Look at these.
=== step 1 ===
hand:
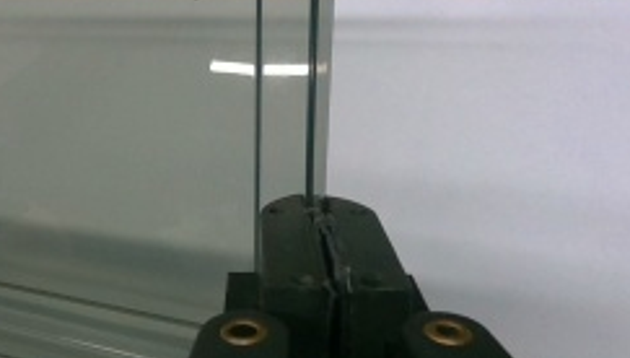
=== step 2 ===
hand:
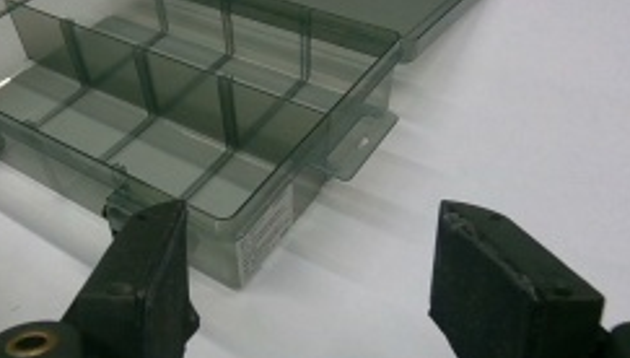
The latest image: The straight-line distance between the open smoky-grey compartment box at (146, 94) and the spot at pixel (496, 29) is 20 centimetres.
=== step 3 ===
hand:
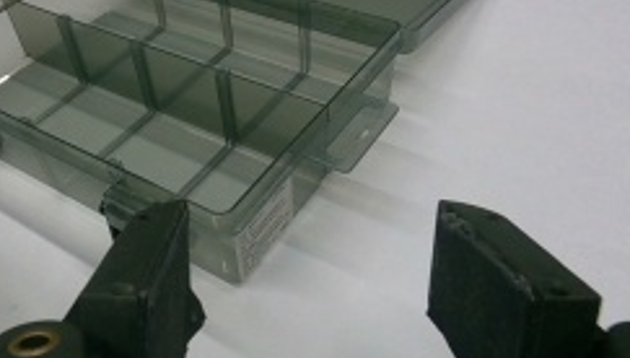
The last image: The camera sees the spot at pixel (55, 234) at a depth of 22 centimetres.
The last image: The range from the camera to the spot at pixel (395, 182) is 24 centimetres.
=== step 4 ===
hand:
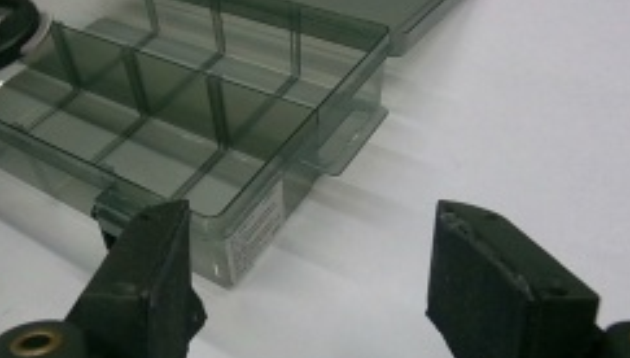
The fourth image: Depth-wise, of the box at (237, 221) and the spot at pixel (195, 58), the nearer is the box at (237, 221).
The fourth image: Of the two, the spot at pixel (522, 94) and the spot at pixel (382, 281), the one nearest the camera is the spot at pixel (382, 281).
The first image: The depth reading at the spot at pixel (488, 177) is 18 centimetres.
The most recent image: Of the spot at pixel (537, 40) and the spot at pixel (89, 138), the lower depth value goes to the spot at pixel (89, 138).
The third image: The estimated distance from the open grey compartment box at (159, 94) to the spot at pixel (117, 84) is 3 centimetres.
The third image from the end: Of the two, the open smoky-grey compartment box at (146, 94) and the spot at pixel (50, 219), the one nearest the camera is the spot at pixel (50, 219).
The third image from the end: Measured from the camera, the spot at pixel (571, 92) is 29 centimetres away.
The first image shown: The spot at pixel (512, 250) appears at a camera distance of 17 centimetres.
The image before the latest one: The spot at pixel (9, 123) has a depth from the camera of 21 centimetres.
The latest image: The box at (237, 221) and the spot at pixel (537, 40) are 21 centimetres apart.
